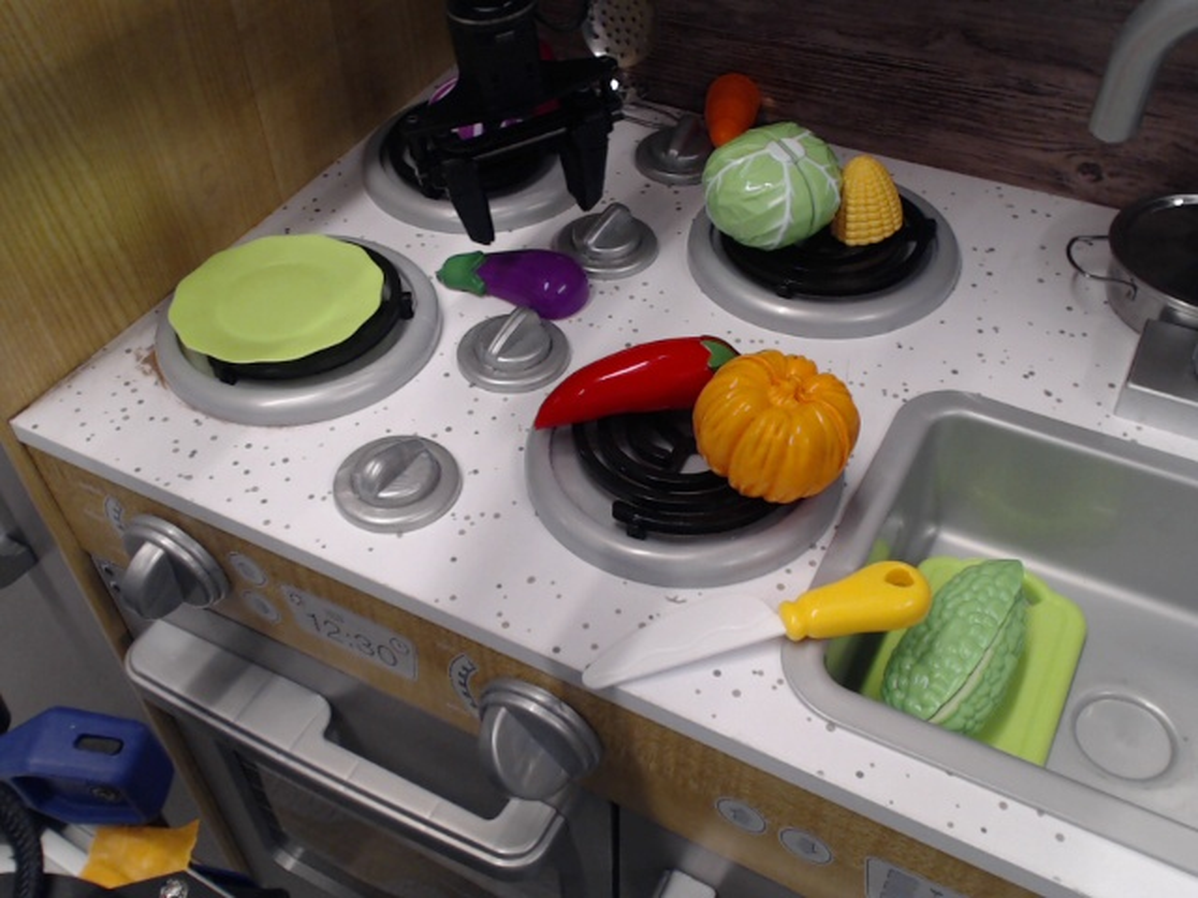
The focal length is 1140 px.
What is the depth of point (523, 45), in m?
0.49
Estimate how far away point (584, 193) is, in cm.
55.6
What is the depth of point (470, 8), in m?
0.47
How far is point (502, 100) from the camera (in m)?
0.50
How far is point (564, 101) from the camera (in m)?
0.54
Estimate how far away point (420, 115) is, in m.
0.51
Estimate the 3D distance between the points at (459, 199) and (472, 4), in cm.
8.8
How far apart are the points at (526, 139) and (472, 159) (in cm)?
3.1
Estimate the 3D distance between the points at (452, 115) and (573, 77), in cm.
5.8
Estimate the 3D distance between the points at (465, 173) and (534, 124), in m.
0.04
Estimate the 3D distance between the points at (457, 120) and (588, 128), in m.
0.06
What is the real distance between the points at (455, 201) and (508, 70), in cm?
6.5
